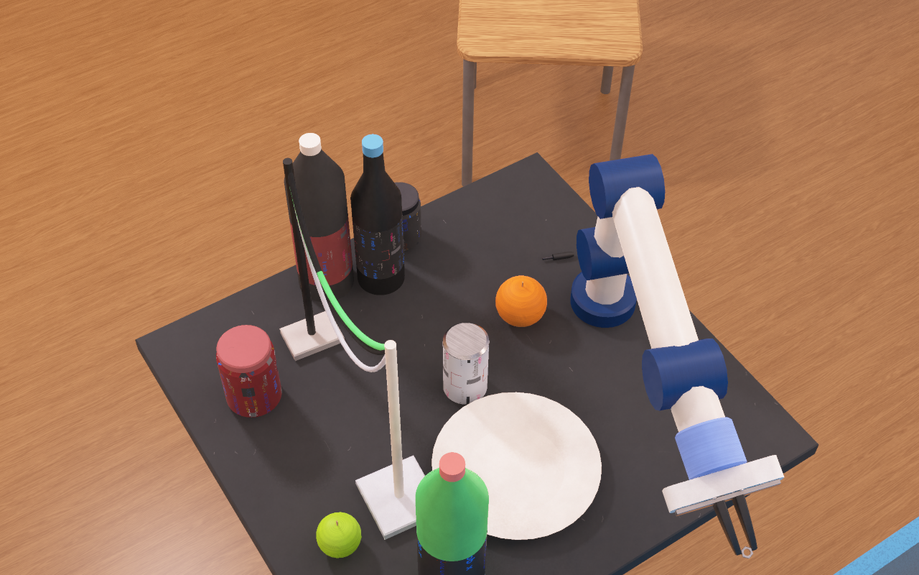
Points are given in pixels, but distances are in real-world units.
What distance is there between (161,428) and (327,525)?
4.067 feet

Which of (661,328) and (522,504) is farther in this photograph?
(522,504)

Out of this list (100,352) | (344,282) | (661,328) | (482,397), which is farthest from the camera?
(100,352)

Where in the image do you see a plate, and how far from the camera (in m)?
(525, 461), 1.764 m

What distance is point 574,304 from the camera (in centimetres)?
192.4

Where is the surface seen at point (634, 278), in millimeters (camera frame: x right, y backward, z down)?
(231, -1630, -12)

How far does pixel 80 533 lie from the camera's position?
261.3 cm

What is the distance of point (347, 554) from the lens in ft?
5.408

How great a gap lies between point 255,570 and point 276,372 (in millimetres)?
928

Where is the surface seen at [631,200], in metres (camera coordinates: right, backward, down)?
(0.233, -1.672, -0.118)

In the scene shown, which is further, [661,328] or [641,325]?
[641,325]

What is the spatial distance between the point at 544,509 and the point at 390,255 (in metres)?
0.458

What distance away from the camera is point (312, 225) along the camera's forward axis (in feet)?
5.932

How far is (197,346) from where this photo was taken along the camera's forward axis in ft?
6.211

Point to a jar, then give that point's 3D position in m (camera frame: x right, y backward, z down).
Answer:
[248,371], at (-0.294, -1.723, 0.117)

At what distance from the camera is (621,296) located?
1911mm

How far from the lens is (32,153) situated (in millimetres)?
3322

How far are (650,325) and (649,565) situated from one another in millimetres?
1135

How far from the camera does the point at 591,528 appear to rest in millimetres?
1703
